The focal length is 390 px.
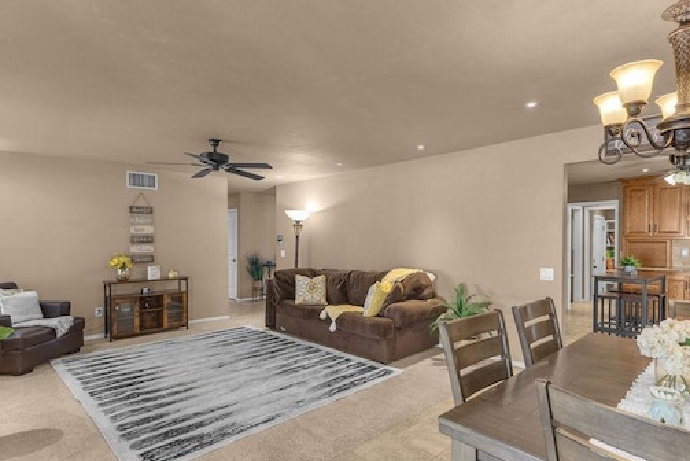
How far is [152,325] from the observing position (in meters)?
5.92

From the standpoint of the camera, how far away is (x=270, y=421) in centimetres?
288

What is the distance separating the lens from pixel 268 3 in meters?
1.96

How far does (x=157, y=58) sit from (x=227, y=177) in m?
4.35

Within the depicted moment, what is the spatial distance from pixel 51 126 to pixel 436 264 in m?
4.52

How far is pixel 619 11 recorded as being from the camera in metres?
1.90

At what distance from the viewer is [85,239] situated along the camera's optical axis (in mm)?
5775

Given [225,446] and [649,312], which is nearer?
[225,446]

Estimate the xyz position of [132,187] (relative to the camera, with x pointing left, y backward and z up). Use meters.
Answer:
(3.20, -6.14, 0.64)

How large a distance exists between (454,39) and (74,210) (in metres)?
5.67

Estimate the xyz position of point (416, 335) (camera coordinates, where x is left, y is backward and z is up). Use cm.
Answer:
(-88, -462, -129)

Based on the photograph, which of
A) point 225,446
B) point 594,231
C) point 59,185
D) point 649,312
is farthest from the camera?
point 594,231

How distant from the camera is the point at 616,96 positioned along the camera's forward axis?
193 centimetres

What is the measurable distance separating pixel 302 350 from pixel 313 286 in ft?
3.74

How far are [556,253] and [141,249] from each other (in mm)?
5795

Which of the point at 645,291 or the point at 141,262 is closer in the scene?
the point at 645,291

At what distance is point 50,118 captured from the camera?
3.87m

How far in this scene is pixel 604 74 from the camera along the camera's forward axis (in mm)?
2592

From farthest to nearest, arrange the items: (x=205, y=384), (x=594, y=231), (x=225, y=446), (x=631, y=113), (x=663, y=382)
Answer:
(x=594, y=231), (x=205, y=384), (x=225, y=446), (x=631, y=113), (x=663, y=382)

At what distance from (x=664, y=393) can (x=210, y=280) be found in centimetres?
654

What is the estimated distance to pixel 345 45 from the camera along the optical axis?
2341 millimetres

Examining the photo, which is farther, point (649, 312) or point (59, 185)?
point (59, 185)

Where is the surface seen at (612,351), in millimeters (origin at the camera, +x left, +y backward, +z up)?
(-1398, -1914, -635)
